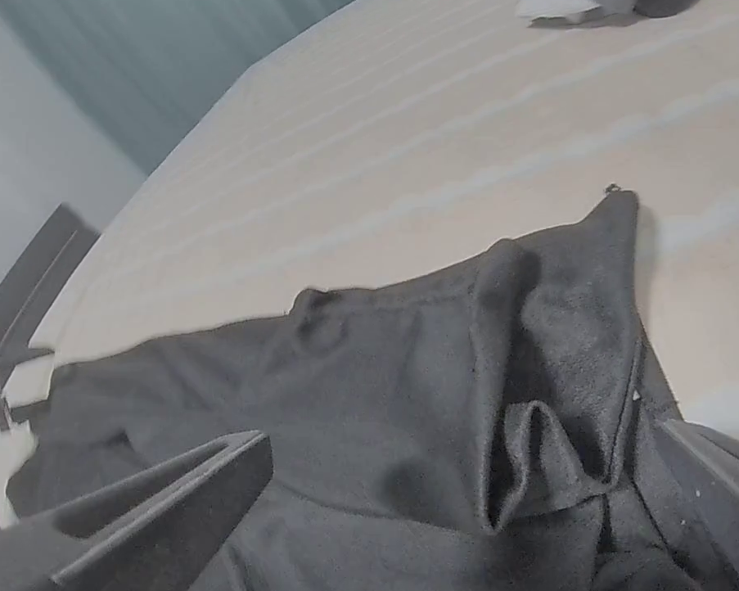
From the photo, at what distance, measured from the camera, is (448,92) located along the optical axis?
325 mm

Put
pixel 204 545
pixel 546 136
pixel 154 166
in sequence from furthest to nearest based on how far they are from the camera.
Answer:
pixel 154 166 → pixel 546 136 → pixel 204 545

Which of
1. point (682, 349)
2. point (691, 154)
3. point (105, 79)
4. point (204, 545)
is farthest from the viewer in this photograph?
point (105, 79)

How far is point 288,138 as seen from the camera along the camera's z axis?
19.98 inches

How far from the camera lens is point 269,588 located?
0.494 ft

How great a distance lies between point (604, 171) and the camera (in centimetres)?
17.8

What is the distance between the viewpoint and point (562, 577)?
99mm

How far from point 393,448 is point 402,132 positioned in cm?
26.4

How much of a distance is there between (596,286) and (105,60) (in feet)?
8.093

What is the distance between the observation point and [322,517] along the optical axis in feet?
0.517

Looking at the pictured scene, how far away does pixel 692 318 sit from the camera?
12.0cm

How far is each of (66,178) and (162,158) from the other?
1.818 feet

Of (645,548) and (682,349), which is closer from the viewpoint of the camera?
(645,548)

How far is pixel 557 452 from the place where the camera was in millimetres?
113

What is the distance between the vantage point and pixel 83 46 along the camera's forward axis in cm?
175.5

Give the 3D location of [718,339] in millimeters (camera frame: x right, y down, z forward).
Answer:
(112, 19, 111)

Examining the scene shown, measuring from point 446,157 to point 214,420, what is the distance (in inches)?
8.21

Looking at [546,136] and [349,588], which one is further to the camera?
[546,136]

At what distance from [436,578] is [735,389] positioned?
0.109 meters

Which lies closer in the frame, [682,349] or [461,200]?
[682,349]

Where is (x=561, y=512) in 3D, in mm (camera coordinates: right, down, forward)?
(53, 65, 111)

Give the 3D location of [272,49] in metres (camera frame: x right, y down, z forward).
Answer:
(-0.440, -0.994, 1.586)

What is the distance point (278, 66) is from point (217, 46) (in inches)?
35.64
